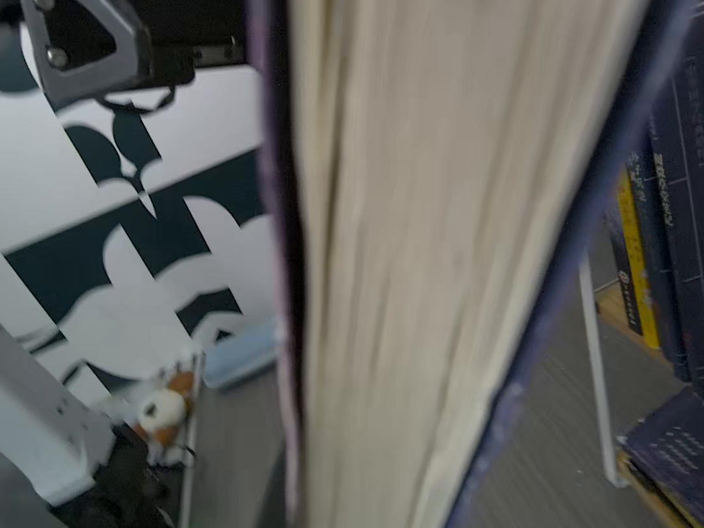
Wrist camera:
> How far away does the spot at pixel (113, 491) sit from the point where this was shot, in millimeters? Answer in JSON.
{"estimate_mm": 446}
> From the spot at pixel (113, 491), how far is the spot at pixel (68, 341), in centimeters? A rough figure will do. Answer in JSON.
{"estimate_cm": 38}
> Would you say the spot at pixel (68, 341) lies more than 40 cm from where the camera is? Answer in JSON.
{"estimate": true}
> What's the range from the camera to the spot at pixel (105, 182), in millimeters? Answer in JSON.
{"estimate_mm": 641}
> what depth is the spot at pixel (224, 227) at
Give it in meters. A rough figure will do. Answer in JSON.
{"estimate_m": 0.71}
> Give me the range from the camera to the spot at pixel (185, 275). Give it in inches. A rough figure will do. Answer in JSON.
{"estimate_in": 29}
